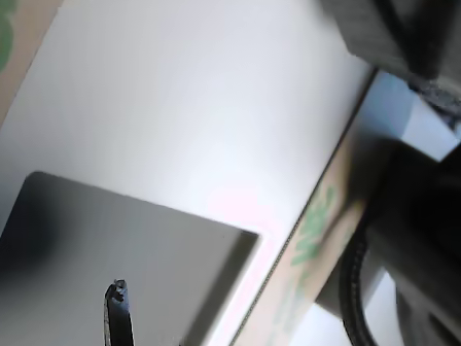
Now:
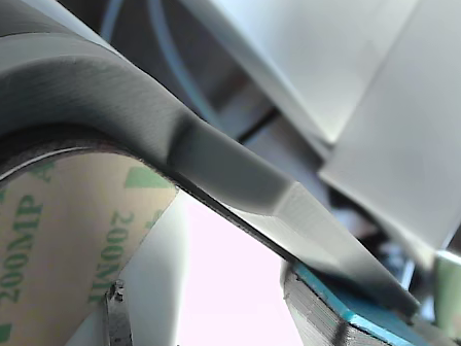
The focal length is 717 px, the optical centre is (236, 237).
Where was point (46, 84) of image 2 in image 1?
out of view
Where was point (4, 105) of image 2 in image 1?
out of view
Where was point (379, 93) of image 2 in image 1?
out of view
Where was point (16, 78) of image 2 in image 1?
out of view
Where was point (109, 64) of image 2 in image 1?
out of view
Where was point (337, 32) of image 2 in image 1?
out of view
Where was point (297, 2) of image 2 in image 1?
out of view
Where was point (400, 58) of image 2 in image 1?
out of view
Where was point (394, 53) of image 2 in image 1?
out of view
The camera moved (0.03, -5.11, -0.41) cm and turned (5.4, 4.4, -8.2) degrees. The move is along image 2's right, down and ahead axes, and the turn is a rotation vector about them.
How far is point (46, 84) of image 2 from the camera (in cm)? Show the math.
Match in image 1: out of view, so can't triangulate
Depth ~ 8.7 cm
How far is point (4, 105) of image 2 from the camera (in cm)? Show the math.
Match in image 1: out of view, so can't triangulate
Depth ~ 8.4 cm
